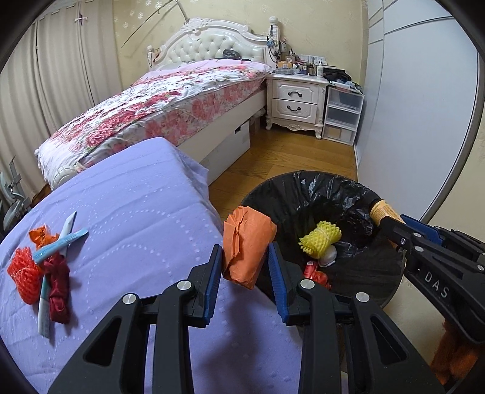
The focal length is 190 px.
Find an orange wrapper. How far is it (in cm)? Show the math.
Position in the image: (250, 230)
Opposite edges: (228, 280), (257, 211)
Apparent span = sqrt((257 - 228)**2 + (280 - 211)**2) = 75 px
Real span ~ 5.0 cm
Distance from the camera = focal length * real span / apparent span = 190 * 5.0 / 75 = 12.7 cm
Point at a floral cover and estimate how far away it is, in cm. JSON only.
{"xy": [172, 104], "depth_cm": 65.4}
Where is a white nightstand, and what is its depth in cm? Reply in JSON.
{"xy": [295, 97], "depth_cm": 138.5}
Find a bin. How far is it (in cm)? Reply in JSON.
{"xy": [297, 200], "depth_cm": 32.7}
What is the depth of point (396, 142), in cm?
53.9
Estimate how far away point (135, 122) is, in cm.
52.9
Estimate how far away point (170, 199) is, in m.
0.195
